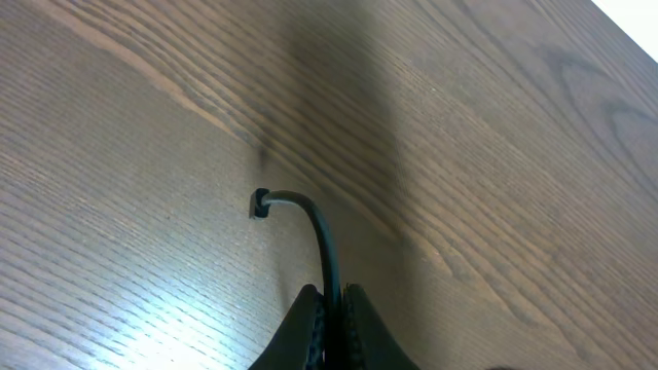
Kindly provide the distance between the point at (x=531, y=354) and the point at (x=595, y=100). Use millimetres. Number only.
276
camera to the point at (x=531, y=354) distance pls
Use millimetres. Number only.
308
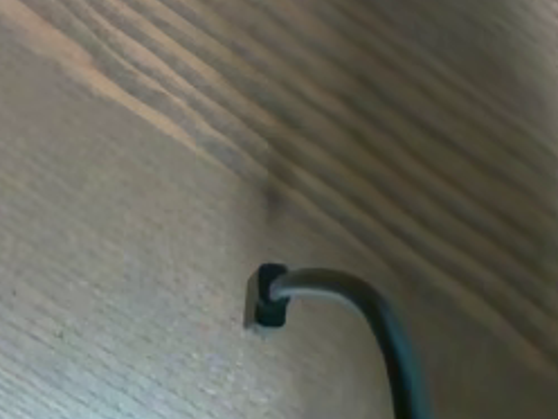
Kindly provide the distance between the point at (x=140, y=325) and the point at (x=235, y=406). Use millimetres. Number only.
41
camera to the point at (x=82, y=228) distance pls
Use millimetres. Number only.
253
